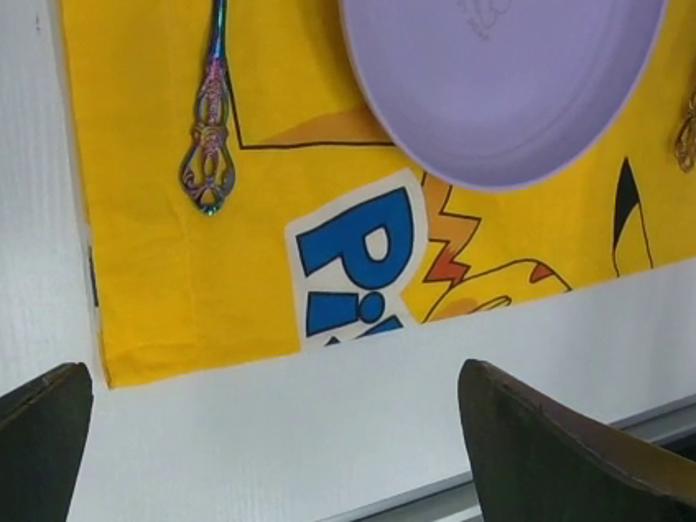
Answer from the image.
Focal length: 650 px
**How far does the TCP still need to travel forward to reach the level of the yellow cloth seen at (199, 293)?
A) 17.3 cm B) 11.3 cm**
B

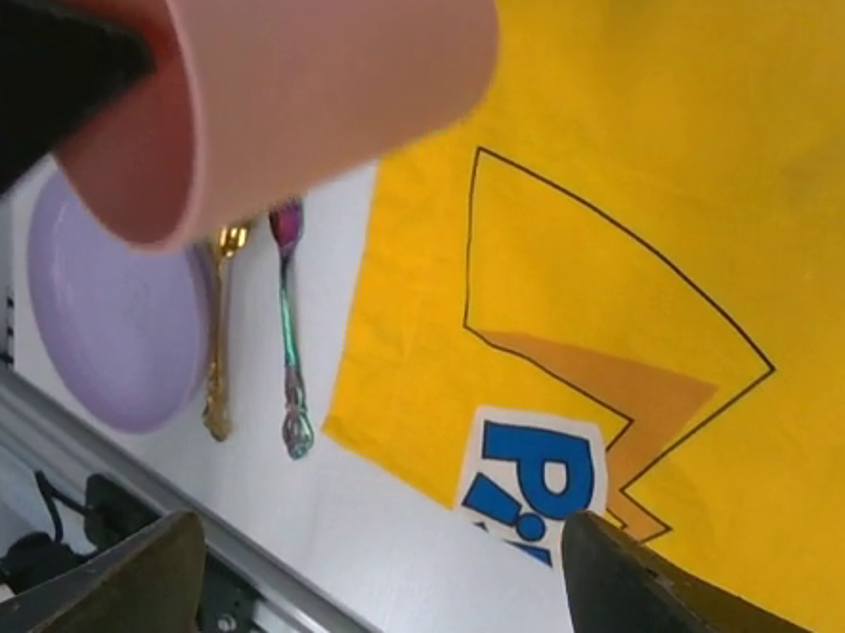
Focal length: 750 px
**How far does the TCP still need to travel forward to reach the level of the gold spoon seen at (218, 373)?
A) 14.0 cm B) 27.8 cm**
B

